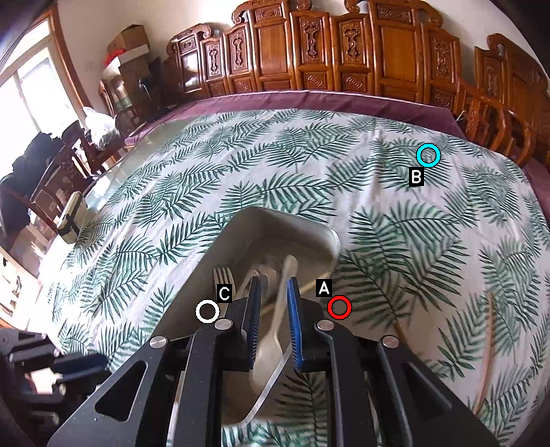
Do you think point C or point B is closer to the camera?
point C
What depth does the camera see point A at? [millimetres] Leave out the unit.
204
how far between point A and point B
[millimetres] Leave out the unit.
354
